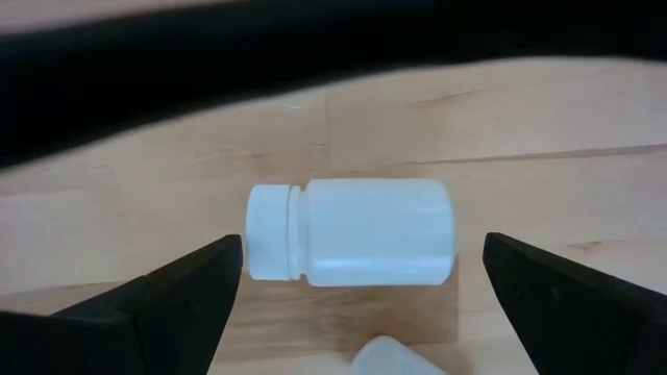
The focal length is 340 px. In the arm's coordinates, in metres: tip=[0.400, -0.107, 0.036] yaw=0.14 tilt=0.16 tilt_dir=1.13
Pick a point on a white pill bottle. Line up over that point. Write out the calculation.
White pill bottle: pixel (349, 231)
Where the gripper would land: (365, 244)
Error right in the picture ≈ -0.005 m
Error up in the picture ≈ 0.004 m
Picture right, in the arm's axes = (cos(yaw), sin(yaw)) = (cos(0.14), sin(0.14)) = (0.990, 0.140)
Picture up, in the arm's axes = (-sin(yaw), cos(yaw)) = (-0.140, 0.990)
Move = error right * picture right + error up * picture up = -0.005 * (0.990, 0.140) + 0.004 * (-0.140, 0.990) = (-0.006, 0.003) m
Target = tip + move = (0.400, -0.107) + (-0.006, 0.003) = (0.394, -0.104) m
Length of the move = sqrt((-0.006)^2 + 0.003^2) = 0.007 m
Already lined up (within 0.02 m)? 0.007 < 0.02, so yes
